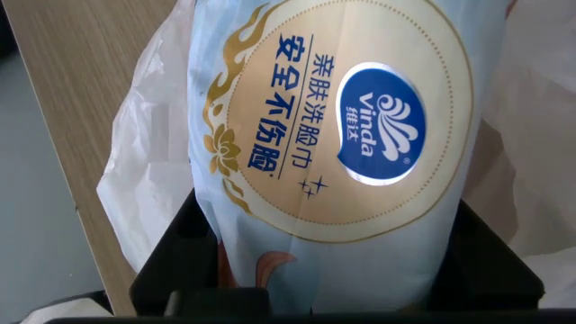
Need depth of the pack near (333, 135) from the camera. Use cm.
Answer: 6.9 cm
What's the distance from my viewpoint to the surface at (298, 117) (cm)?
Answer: 6.9 cm
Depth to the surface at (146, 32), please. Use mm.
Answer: 298 mm
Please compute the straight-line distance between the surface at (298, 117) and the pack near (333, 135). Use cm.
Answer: 0.9 cm
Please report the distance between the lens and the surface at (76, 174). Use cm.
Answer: 24.7 cm
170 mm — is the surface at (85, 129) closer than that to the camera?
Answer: no
